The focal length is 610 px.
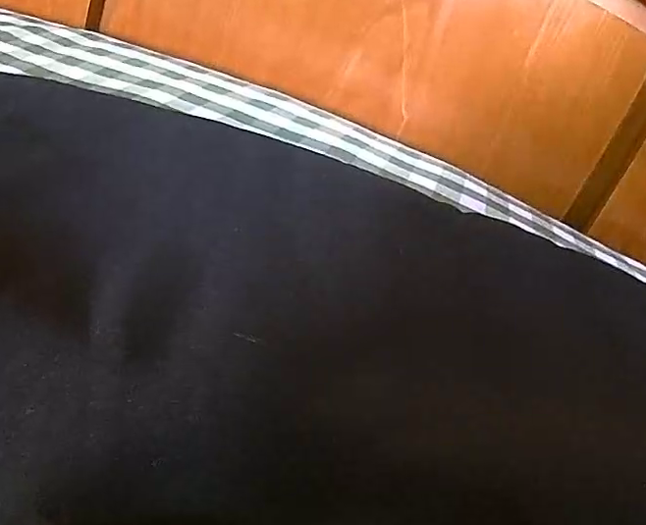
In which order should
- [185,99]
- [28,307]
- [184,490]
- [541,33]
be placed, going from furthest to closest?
1. [541,33]
2. [185,99]
3. [28,307]
4. [184,490]

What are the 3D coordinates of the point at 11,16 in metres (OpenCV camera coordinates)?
(-0.221, -0.184, 0.367)

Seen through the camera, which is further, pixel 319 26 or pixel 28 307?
pixel 319 26

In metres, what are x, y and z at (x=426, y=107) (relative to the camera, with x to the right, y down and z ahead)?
(0.070, -0.110, 0.410)

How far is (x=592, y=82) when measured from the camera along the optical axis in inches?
14.50

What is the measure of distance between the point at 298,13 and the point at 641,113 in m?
0.245

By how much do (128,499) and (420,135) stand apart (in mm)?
352

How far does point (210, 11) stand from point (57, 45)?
125 mm

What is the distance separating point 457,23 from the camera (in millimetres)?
379

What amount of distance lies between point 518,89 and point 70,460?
0.363 metres

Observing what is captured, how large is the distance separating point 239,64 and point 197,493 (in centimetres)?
36.9

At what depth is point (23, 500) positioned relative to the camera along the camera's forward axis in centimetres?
11.0

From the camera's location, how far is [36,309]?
0.150 meters

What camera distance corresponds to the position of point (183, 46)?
43.7cm

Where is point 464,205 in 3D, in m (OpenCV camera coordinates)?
(0.075, -0.031, 0.315)

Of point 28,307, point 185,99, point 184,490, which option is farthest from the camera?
point 185,99

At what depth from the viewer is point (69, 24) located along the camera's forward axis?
448 millimetres

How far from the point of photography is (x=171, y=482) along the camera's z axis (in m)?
0.124

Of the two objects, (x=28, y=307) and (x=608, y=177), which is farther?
(x=608, y=177)

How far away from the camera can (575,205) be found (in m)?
0.407

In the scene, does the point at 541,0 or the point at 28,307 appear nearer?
the point at 28,307

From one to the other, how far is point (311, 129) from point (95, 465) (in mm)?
245

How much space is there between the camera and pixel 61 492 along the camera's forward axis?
0.114m
